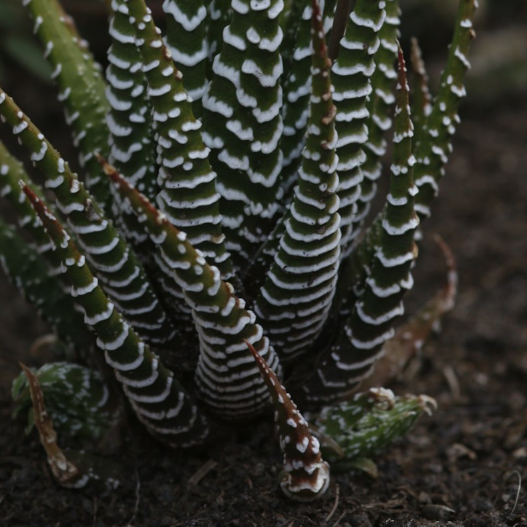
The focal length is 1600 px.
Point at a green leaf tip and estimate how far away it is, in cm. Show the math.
Position in the image: (294, 443)
Endpoints: (246, 342), (312, 499)
Size in pixels = √((312 - 246)² + (499 - 342)²) = 170 px
Physical size ≈ 2.9 cm
Depth = focal length · physical size / size in pixels = 1600 · 2.9 / 170 = 27.3 cm
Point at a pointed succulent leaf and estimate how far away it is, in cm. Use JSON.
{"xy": [250, 67], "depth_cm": 27.3}
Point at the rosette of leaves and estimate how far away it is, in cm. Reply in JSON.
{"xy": [222, 161], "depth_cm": 28.2}
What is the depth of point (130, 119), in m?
0.289
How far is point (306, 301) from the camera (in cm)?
28.2
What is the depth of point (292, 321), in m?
0.287
